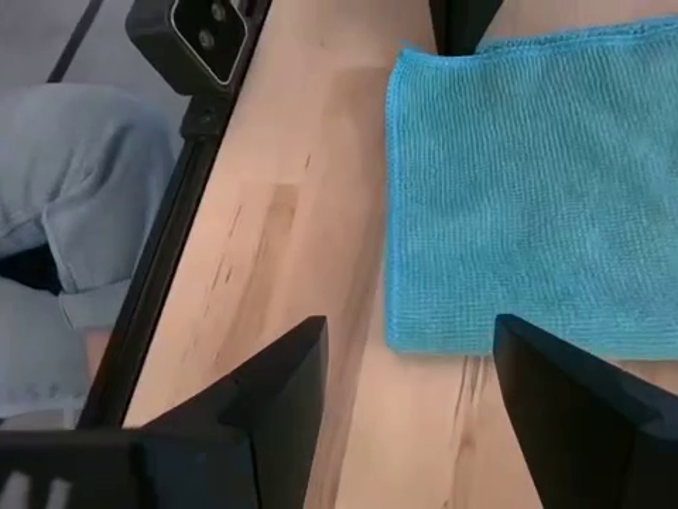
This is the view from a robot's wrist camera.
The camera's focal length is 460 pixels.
Which is nearer in depth, the spot at pixel column 510, row 389 or the spot at pixel column 550, row 252?
Answer:
the spot at pixel column 510, row 389
What's the camera depth reading for the spot at pixel column 495, row 447?
Answer:
about 15 centimetres
Is it the spot at pixel column 283, row 115 or the spot at pixel column 613, row 299 that's farther from the camera?
Answer:
the spot at pixel column 283, row 115
At what distance from the camera does the spot at pixel column 430, row 259 appear?
Answer:
about 17 centimetres
